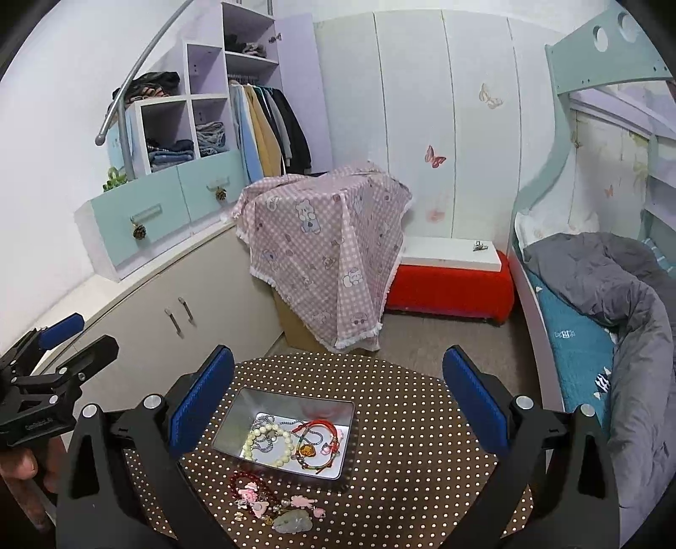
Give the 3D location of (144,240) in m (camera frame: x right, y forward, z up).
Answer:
(-0.664, 0.713, 0.121)

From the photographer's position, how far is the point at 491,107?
100.8 centimetres

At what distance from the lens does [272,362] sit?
40.7 centimetres

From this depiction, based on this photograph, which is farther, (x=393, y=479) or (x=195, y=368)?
(x=195, y=368)

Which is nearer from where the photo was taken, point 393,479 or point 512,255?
point 393,479

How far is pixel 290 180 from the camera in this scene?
3.879 feet

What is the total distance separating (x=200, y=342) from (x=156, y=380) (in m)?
0.24

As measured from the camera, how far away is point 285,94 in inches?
50.46

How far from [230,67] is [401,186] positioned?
117.0 centimetres

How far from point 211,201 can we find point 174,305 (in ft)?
1.53

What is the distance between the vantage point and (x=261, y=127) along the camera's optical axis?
1.07m

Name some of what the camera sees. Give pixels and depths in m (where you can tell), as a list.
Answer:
- pale jade pendant [292,524]
- red cord bracelet [322,437]
- round brown dotted table [423,448]: 0.247 m
- pearl bracelet [271,444]
- dark red bead bracelet [249,482]
- open metal tin [295,400]: 0.276 m

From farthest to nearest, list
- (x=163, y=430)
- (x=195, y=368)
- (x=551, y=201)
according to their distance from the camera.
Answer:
1. (x=551, y=201)
2. (x=195, y=368)
3. (x=163, y=430)

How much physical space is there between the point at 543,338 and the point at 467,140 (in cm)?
107.7

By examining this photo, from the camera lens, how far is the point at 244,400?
0.28 m

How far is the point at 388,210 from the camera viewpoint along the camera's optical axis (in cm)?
123.3

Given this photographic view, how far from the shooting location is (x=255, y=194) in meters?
1.05

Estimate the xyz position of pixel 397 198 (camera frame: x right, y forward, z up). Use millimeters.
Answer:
(313, 1287, 401)
